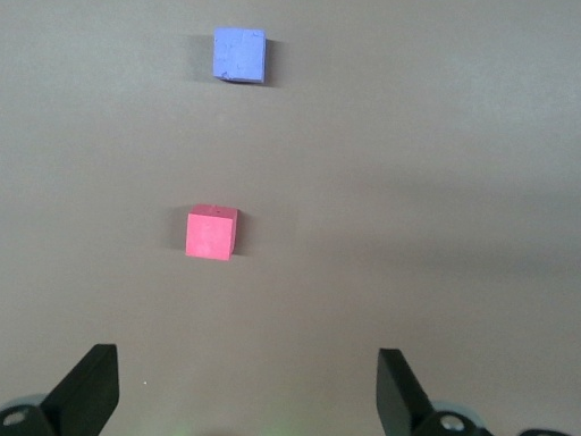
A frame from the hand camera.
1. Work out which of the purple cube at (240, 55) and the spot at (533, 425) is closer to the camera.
The closer one is the purple cube at (240, 55).
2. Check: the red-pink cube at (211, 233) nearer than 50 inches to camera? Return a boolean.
true
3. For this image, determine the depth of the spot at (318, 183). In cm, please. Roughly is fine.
63 centimeters from the camera.
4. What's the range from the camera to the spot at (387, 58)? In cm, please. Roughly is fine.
59 centimeters, roughly.
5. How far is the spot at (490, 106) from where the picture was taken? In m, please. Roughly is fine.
It's about 0.61 meters away.
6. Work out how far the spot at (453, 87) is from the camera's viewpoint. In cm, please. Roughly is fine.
It's about 60 centimeters away.
